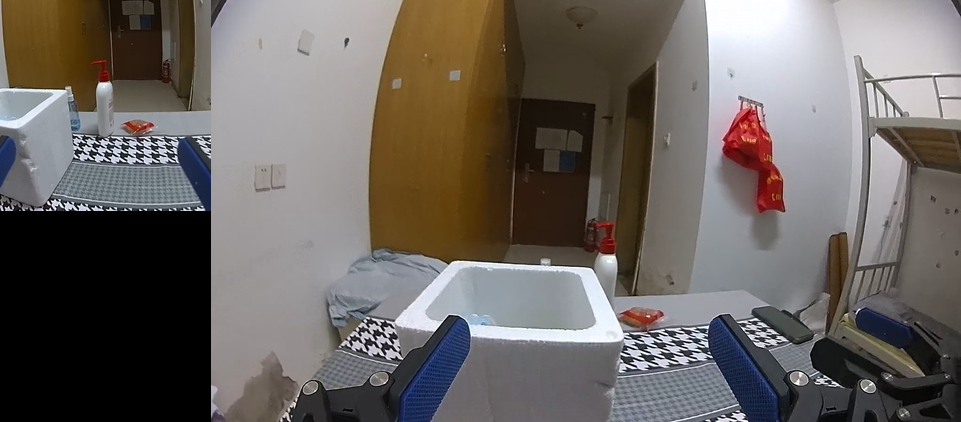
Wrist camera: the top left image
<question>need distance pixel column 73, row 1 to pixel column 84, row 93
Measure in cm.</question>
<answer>102.6</answer>
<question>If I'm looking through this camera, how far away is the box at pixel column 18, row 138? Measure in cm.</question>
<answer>24.2</answer>
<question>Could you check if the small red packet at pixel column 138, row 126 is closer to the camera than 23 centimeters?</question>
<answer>No.</answer>
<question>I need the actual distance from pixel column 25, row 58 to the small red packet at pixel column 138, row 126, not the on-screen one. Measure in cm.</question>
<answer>141.8</answer>
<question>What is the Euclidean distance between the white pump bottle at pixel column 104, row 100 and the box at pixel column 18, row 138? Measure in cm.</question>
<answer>28.0</answer>
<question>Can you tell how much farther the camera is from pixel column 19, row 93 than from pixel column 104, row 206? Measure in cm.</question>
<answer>10.0</answer>
